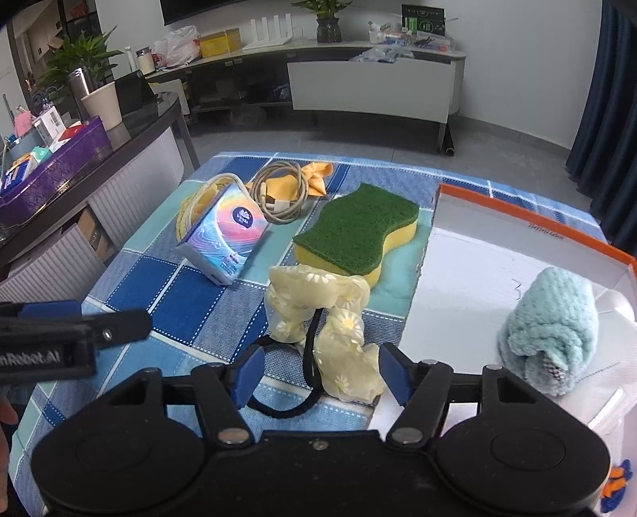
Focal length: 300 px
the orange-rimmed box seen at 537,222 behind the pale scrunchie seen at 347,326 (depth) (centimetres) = 5.2
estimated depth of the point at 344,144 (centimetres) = 119.2
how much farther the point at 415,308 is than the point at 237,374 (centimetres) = 12.3
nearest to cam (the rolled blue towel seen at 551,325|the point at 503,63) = rolled blue towel seen at 551,325
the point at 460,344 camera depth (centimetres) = 19.1
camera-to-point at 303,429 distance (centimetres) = 16.9
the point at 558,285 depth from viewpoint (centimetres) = 13.5
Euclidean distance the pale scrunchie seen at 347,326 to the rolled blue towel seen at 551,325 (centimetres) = 11.8
